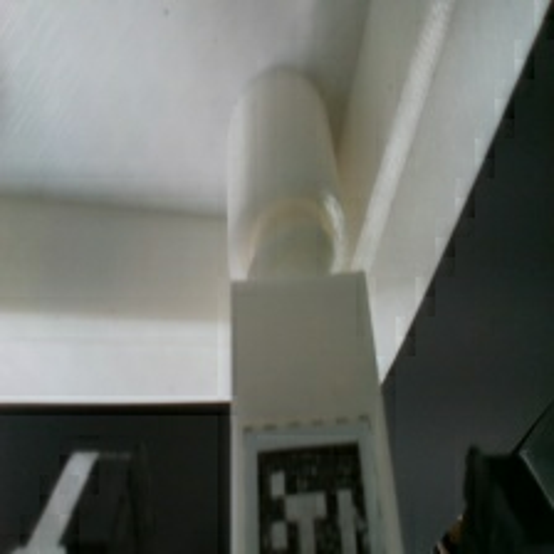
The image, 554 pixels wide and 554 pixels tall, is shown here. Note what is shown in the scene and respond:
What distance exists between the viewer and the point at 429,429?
23.2cm

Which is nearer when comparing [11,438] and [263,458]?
[263,458]

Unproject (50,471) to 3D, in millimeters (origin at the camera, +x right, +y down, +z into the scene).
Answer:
(-120, 58, 204)

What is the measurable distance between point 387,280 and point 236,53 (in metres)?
0.059

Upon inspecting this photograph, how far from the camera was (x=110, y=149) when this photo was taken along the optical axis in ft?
0.390

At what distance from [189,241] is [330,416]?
0.222 feet

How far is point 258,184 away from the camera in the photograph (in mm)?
100

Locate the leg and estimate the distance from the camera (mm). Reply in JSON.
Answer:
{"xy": [302, 347], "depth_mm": 84}

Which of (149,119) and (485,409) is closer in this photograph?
(149,119)

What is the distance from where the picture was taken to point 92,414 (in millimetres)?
185

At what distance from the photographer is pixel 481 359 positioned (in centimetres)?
20.3

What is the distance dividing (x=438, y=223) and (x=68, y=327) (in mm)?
107

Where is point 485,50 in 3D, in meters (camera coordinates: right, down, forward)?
(0.046, -0.028, 0.087)

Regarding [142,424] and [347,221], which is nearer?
[347,221]

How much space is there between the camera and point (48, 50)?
4.07 inches

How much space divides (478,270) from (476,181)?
0.109 ft

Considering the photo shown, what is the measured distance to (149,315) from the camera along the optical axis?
116 millimetres

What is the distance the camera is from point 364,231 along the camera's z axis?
0.354 feet
